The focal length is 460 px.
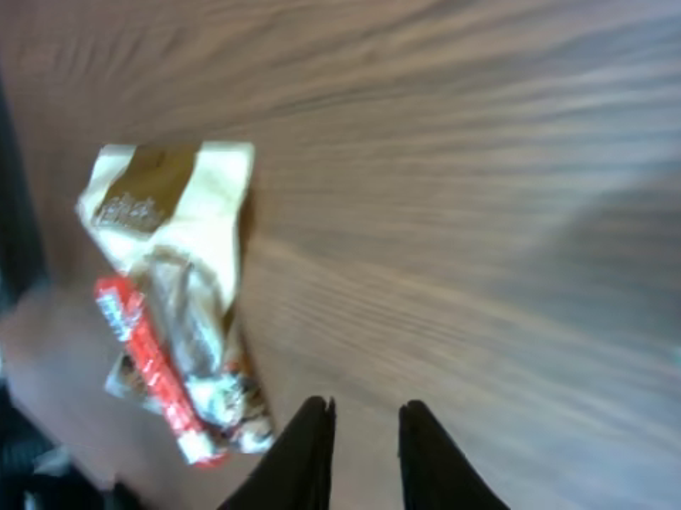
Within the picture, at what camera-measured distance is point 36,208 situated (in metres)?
0.516

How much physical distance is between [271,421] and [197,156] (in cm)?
18.6

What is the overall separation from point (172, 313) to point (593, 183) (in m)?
0.255

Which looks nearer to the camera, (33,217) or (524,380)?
(524,380)

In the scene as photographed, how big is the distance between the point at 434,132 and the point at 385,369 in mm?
125

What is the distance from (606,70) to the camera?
144mm

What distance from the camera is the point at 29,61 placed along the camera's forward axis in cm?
43.0

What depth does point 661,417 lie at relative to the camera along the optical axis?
0.160m

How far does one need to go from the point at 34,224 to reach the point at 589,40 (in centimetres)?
56.6

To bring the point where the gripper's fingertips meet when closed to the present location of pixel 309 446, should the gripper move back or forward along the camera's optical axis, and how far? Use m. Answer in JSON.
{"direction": "back", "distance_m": 0.024}

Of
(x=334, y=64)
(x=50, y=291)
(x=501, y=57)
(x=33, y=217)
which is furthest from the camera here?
(x=50, y=291)

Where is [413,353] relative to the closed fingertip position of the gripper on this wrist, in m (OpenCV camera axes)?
(0.031, 0.015, 0.133)

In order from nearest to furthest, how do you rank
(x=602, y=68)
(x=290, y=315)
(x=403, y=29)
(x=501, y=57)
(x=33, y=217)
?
1. (x=602, y=68)
2. (x=501, y=57)
3. (x=403, y=29)
4. (x=290, y=315)
5. (x=33, y=217)

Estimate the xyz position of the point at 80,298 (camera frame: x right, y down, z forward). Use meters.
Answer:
(-0.273, 0.045, 0.500)

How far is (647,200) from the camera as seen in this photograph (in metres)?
0.146

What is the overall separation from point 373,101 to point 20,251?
1.575 feet

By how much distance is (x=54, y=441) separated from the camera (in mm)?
736

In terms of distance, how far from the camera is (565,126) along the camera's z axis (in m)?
0.157

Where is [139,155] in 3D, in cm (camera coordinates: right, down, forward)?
(-13.8, -6.9, 32.5)

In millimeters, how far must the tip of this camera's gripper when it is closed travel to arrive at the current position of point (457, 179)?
123

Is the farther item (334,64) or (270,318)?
(270,318)

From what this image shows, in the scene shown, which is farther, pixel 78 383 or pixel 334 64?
pixel 78 383

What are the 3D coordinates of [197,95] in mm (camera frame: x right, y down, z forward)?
(-87, -98, 286)

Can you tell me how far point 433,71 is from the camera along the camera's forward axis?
0.183 metres

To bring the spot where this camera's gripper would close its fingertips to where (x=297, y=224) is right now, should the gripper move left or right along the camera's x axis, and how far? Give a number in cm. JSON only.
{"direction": "left", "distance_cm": 3.0}

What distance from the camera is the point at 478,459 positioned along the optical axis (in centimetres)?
21.9

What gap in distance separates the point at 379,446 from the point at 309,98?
19.4cm
